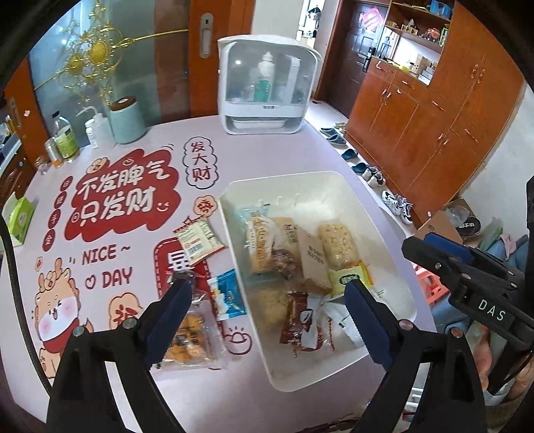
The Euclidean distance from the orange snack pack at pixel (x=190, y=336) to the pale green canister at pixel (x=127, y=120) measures 58.2 cm.
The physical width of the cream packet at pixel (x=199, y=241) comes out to 5.9 cm.
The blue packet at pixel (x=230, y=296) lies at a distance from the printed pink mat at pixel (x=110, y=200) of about 36.2 cm.
